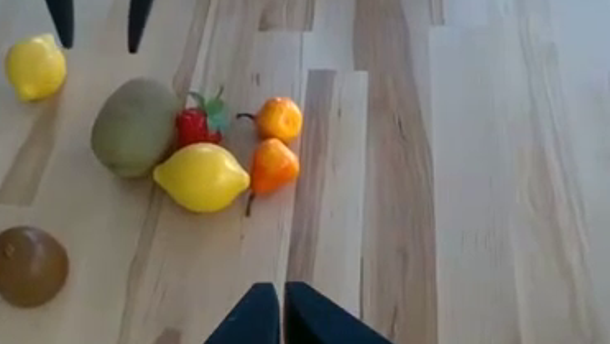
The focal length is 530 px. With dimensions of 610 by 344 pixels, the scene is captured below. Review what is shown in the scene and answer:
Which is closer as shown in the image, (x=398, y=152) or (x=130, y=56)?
(x=398, y=152)

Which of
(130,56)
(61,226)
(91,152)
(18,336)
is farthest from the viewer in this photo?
(130,56)

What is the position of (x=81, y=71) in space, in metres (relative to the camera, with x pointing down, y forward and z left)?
(-0.081, 0.414, 0.180)

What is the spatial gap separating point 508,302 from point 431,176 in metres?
0.090

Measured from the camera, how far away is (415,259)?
1.071 ft

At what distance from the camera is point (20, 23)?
445mm

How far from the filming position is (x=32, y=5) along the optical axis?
458 mm

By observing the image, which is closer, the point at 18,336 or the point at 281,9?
the point at 18,336

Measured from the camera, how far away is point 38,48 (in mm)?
378

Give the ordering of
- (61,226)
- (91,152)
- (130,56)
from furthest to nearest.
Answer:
(130,56)
(91,152)
(61,226)

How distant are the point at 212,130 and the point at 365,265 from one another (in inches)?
5.16

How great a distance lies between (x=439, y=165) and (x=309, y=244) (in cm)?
10.2

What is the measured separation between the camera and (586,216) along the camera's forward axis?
0.341m

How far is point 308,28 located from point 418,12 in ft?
0.284

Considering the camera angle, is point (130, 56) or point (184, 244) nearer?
point (184, 244)

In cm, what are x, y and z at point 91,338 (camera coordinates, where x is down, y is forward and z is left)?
(9.9, 29.8, 12.7)

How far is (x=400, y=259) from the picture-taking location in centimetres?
32.6

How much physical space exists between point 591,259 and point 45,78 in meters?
0.380

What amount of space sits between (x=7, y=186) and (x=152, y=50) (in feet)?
0.511

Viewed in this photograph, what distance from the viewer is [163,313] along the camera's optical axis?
0.306 m

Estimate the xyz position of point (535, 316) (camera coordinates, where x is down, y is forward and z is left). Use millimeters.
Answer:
(81, 308, -126)

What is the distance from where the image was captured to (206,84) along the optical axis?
404mm

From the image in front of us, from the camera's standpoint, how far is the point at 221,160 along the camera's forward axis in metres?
0.324
